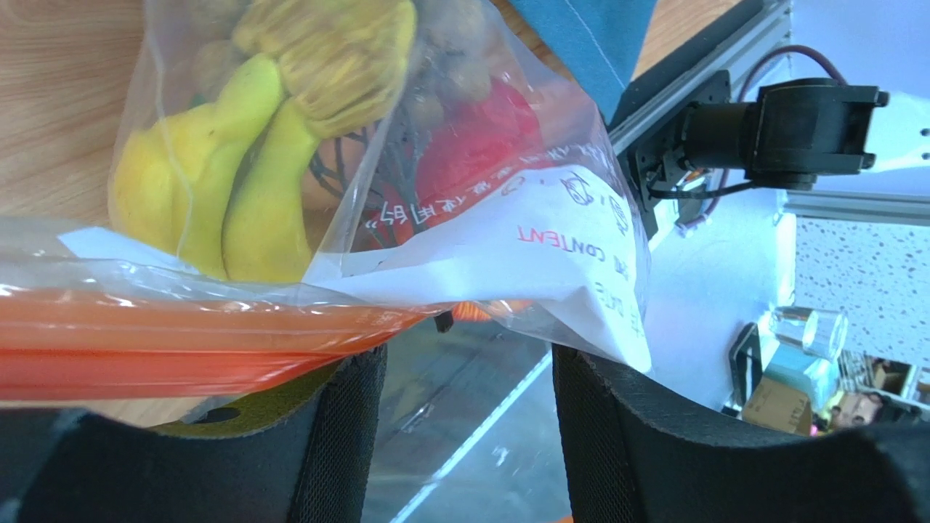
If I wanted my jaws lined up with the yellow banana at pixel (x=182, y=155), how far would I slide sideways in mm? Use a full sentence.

The arm's lateral step to align the jaws with the yellow banana at pixel (x=182, y=155) is 97 mm to the left.

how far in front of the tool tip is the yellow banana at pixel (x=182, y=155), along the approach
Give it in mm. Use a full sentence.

The remaining forward travel before the fingers are even with the yellow banana at pixel (x=182, y=155) is 47 mm.

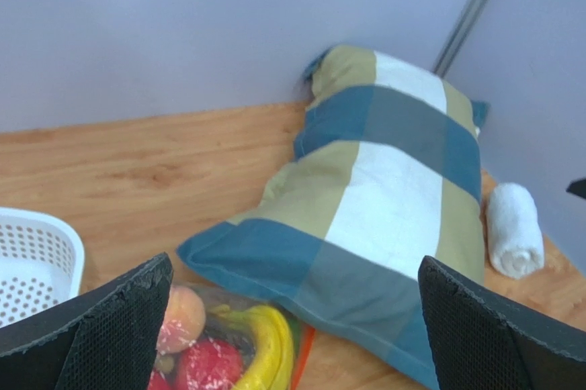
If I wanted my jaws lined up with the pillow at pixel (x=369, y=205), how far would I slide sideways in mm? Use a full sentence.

The arm's lateral step to align the jaws with the pillow at pixel (x=369, y=205) is 92 mm to the right.

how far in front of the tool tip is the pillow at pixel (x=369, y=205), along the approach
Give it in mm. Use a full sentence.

The remaining forward travel before the fingers are even with the pillow at pixel (x=369, y=205) is 284 mm.

